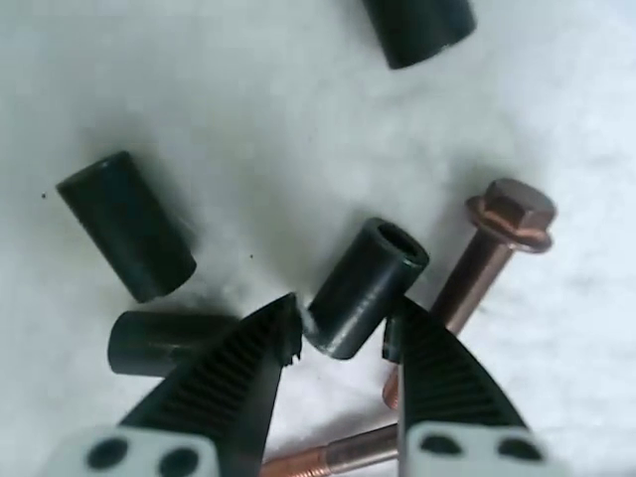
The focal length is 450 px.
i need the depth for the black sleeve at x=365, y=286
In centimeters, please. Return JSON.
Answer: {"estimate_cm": 12.0}
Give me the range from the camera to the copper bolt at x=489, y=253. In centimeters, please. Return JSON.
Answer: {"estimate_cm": 11.6}
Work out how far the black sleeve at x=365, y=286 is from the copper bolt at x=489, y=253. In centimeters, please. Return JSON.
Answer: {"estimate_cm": 3.3}
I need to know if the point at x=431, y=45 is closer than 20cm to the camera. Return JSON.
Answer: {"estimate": true}
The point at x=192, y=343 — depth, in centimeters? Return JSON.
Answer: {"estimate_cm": 12.9}
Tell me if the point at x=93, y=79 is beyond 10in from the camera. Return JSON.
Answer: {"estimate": false}
